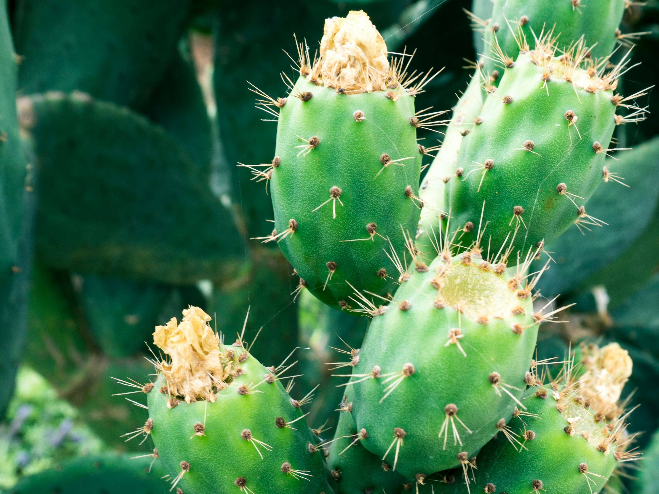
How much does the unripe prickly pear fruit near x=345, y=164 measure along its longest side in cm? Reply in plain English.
I'd guess 8.3 cm.

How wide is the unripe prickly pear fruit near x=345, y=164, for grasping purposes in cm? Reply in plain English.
Around 4.6 cm across.

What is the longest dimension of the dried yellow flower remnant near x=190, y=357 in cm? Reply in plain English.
Approximately 2.5 cm.

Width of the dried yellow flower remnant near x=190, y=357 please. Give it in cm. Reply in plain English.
About 1.7 cm across.

